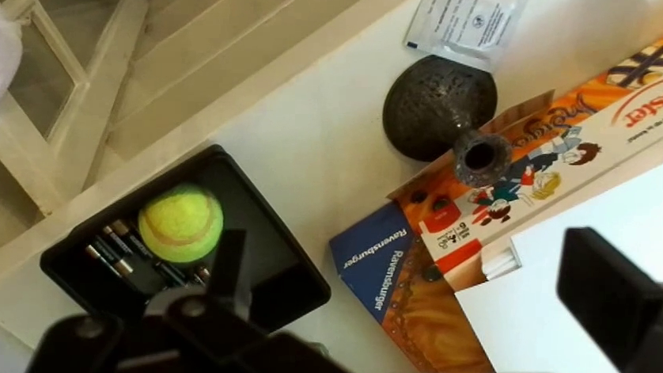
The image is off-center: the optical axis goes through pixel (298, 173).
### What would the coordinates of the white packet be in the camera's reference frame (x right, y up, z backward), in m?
0.124, 0.116, -0.426

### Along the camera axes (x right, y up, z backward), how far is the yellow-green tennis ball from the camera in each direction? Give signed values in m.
-0.088, -0.036, -0.437

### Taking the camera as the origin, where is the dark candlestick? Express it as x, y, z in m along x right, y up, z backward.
0.111, 0.051, -0.448

